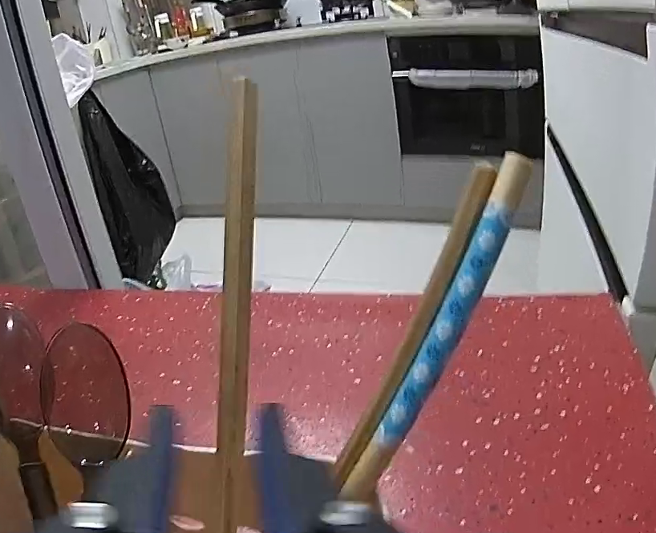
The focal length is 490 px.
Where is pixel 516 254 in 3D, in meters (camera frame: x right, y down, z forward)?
(0.683, -0.050, 1.685)

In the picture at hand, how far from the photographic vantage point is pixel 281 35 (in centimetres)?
172.9

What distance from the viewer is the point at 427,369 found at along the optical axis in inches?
4.93

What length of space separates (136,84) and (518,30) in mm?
1582

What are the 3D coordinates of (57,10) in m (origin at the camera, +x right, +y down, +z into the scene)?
(-1.210, -1.269, 1.878)

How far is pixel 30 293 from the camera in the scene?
556mm

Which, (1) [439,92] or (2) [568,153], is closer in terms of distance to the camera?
(2) [568,153]

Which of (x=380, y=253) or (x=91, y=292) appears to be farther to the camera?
(x=380, y=253)

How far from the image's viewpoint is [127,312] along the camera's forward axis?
0.487 metres

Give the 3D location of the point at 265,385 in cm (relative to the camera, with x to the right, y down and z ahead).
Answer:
(-4.7, 9.1, 36.9)

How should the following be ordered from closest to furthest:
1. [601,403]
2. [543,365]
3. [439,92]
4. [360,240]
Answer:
[601,403] < [543,365] < [439,92] < [360,240]

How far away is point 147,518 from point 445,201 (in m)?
1.884

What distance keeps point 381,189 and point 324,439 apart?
5.497 ft

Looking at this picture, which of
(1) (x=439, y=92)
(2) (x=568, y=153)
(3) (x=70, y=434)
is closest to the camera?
(3) (x=70, y=434)

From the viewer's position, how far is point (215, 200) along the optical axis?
2173 millimetres

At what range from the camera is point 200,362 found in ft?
1.324

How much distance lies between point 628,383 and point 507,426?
114mm

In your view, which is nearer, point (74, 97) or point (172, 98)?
point (74, 97)

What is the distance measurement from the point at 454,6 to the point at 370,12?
352 millimetres

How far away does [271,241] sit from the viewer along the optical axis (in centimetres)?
195.0

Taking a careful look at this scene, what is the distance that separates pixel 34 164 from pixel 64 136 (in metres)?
0.051

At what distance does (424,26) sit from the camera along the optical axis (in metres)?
1.568

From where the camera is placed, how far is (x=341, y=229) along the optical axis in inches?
78.29
